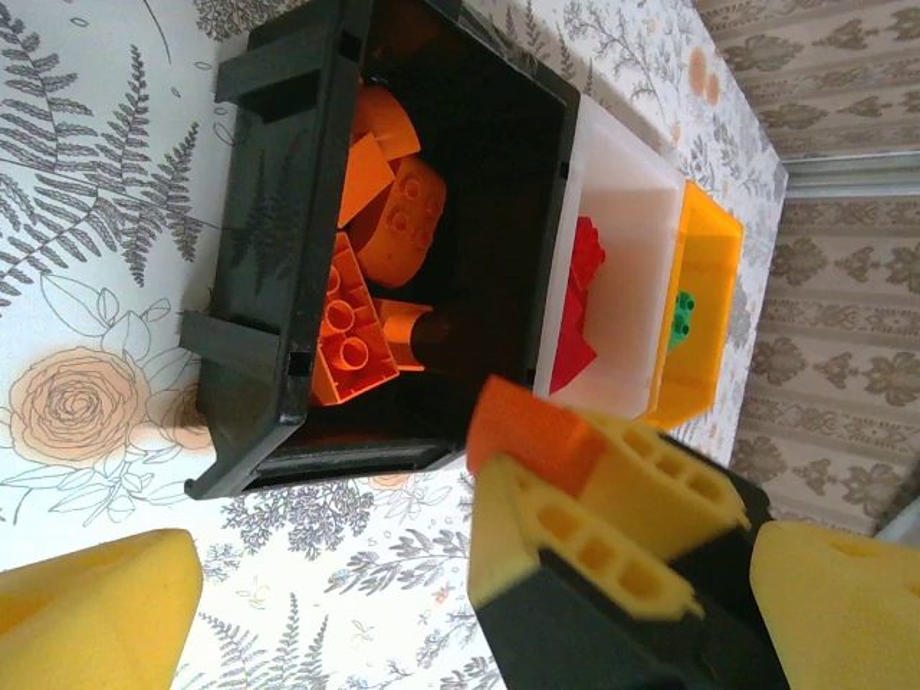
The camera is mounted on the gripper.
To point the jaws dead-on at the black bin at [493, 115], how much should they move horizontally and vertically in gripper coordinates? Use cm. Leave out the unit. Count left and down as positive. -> [-1.0, -5.5]
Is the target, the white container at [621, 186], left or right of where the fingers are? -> right
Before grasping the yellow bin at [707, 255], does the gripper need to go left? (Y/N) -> N
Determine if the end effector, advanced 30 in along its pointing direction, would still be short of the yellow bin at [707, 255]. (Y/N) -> N
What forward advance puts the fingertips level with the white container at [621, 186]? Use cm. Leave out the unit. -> 27.0
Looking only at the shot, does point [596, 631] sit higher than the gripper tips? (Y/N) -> N
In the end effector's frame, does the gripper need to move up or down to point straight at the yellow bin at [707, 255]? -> down
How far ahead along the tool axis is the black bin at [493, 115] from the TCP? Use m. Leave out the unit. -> 0.201
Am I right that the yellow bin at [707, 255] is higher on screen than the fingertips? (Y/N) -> Y
